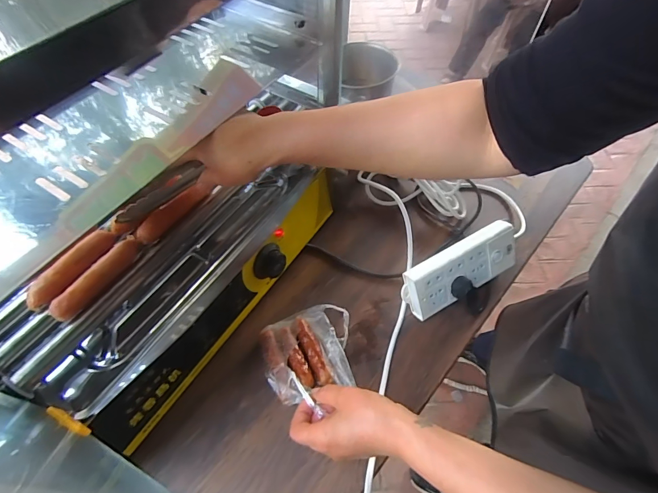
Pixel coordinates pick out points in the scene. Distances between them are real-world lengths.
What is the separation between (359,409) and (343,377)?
0.131m

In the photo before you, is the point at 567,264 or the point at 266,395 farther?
the point at 567,264

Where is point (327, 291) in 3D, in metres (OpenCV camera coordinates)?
(-0.002, 0.073, 0.628)

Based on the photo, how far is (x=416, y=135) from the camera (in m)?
0.363

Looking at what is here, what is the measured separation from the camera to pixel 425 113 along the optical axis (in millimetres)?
357

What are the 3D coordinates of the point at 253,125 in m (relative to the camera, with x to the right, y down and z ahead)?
(-0.073, -0.118, 0.373)

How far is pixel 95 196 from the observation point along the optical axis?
45.3 centimetres

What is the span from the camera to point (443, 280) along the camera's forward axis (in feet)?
1.870

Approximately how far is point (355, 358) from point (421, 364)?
0.098 metres

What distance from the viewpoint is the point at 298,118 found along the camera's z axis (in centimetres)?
36.7

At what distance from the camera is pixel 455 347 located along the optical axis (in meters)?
0.578

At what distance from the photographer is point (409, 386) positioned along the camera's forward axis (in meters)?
0.548

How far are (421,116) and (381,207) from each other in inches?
14.35

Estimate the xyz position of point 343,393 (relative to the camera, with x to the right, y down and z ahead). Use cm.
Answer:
(1.6, 15.4, 40.1)

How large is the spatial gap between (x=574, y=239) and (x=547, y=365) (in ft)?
3.837

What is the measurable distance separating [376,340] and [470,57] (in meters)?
2.040

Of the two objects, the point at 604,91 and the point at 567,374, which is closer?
the point at 604,91

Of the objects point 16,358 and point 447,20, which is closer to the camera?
point 16,358

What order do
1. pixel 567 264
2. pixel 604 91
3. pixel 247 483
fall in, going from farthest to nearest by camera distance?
1. pixel 567 264
2. pixel 247 483
3. pixel 604 91

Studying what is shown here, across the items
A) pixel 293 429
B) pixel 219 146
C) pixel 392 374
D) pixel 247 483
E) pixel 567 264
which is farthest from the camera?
pixel 567 264

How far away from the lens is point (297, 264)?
2.126 ft

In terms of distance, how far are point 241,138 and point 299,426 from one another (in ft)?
1.013

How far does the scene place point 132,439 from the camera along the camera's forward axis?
0.468 meters
